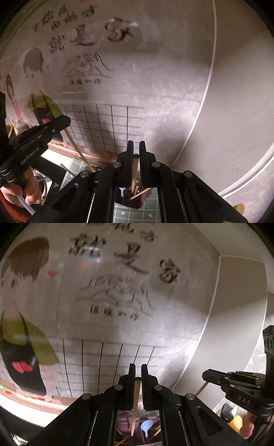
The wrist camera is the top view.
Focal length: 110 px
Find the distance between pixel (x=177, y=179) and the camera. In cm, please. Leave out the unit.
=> 6.3
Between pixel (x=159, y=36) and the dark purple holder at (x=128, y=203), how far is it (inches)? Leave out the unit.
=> 17.6
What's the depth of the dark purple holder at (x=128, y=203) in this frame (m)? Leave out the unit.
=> 0.253
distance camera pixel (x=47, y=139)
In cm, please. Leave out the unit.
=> 9.6
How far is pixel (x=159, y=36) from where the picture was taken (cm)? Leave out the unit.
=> 15.6
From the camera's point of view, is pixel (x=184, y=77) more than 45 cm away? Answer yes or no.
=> No
